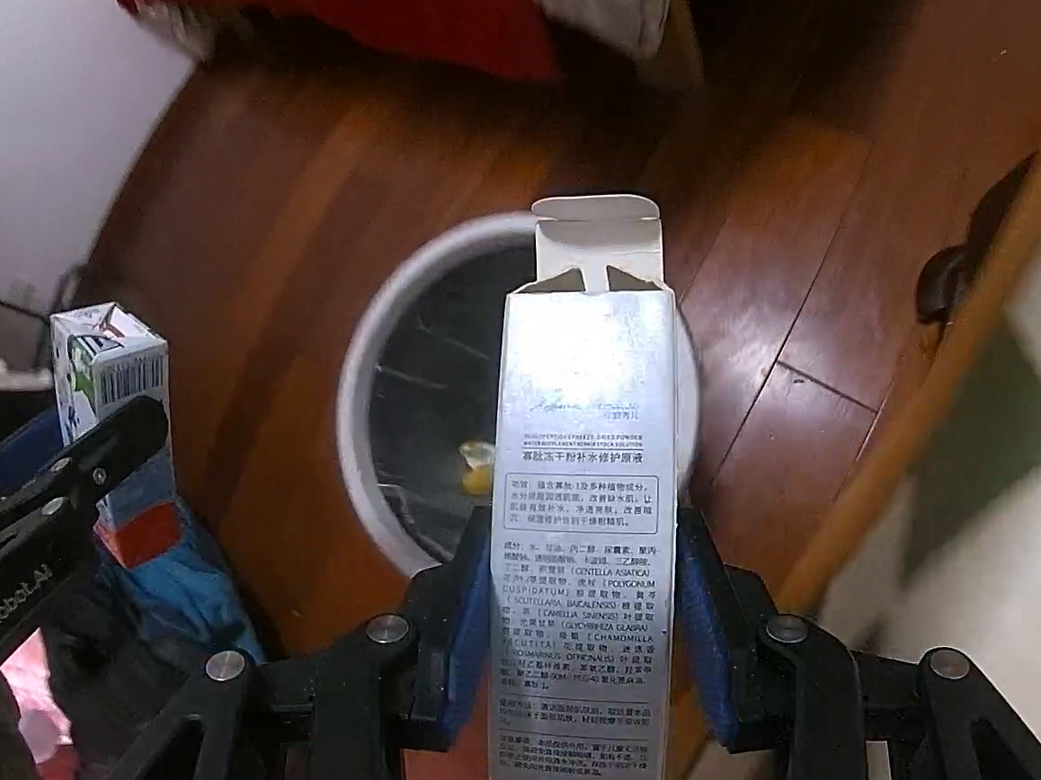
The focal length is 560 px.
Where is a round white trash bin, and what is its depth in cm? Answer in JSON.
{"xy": [422, 360], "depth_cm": 41.8}
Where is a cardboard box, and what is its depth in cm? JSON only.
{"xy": [582, 531], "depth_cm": 10.6}
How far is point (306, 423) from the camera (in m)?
0.730
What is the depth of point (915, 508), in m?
0.168
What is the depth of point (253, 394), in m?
0.780
